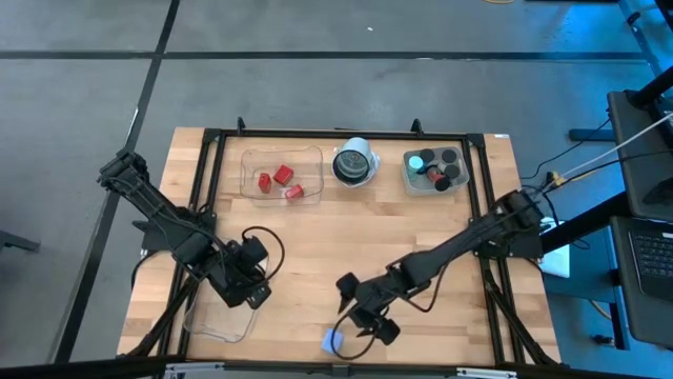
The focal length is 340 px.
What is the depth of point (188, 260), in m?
0.615
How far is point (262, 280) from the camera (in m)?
0.734
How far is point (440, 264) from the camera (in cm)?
69.6
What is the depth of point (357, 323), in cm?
75.2
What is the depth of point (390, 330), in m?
0.787
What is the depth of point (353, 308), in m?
0.748
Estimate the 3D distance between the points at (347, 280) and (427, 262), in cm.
21.4
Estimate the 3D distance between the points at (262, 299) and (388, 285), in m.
0.269
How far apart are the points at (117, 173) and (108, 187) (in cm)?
3.7
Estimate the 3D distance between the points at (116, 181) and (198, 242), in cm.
20.1
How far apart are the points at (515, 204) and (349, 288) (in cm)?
41.5
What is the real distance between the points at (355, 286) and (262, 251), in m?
0.256
